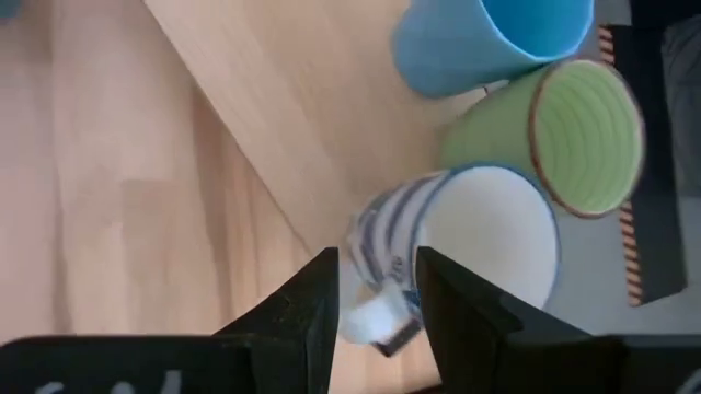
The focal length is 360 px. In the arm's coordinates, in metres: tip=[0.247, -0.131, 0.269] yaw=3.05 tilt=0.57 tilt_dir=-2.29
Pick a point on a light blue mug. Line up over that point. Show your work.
Light blue mug: pixel (468, 43)
Where the gripper would land: (262, 240)
Error right in the image: about 0.087 m
Error up in the image: about 0.119 m
Image right, in the arm's axes = (cos(yaw), sin(yaw)) = (cos(3.05), sin(3.05)) = (-0.996, 0.091)
Image up, in the arm's axes = (-sin(yaw), cos(yaw)) = (-0.091, -0.996)
Move = error right * image right + error up * image up = 0.087 * (-0.996, 0.091) + 0.119 * (-0.091, -0.996) = (-0.097, -0.111) m
Goal = tip + move = (0.247, -0.131) + (-0.097, -0.111) = (0.150, -0.242) m
Distance to move = sqrt((-0.097)^2 + (-0.111)^2) = 0.147 m
Lined up before moving (within 0.02 m)? 0.147 >= 0.02, so no
